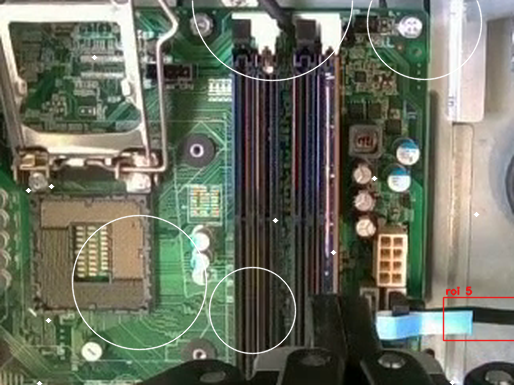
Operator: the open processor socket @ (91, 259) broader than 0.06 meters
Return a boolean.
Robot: False
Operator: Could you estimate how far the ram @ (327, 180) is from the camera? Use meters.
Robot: 0.210 meters.
